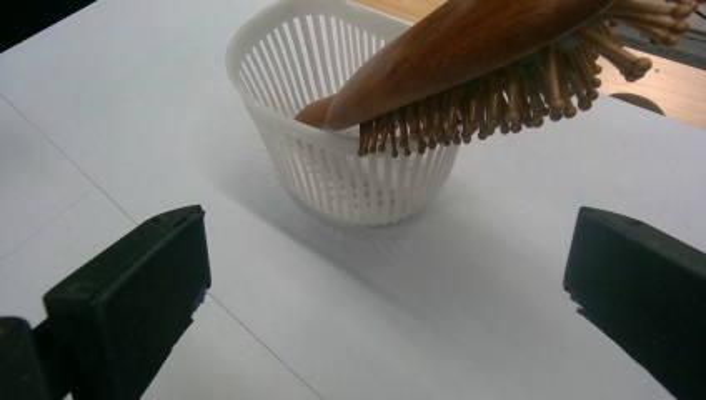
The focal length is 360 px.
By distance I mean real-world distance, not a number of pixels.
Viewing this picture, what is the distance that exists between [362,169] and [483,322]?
11.1cm

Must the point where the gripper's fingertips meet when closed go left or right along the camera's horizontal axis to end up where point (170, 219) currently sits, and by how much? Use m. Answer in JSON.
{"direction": "left", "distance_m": 0.049}

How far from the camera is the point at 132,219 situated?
0.26 meters

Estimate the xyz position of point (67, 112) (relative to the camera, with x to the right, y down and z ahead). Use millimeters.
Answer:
(-257, -79, 324)

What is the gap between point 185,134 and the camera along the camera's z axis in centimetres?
29.9

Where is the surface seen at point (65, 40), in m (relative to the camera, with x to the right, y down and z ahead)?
(-0.305, -0.169, 0.382)

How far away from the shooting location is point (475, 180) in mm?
253

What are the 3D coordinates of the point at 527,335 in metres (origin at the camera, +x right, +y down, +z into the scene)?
(0.096, 0.075, 0.198)

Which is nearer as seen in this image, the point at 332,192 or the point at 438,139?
the point at 438,139

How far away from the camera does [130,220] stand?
10.18 inches

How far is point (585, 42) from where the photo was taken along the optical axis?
0.08m

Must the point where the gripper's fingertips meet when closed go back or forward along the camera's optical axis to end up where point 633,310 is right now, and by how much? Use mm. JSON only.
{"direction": "back", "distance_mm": 39}

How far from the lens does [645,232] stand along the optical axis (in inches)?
2.96

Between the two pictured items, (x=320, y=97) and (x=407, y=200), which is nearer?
(x=407, y=200)

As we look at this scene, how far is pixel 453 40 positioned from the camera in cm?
8.7

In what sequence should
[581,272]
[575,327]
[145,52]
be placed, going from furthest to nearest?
1. [145,52]
2. [575,327]
3. [581,272]

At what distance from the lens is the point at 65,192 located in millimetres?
276

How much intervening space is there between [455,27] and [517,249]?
0.17 metres

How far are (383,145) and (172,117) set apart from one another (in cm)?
24.6

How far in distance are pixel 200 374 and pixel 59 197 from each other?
0.19 metres

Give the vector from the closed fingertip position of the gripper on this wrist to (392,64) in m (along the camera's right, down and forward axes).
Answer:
(0.004, -0.049, 0.002)

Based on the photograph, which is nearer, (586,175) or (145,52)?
(586,175)

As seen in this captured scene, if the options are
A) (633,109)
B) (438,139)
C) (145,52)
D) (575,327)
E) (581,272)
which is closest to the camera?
(581,272)

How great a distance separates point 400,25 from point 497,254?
146mm

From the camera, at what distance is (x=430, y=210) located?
9.60 inches

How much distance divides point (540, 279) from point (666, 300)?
0.521 ft

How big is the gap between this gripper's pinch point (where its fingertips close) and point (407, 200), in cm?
10.8
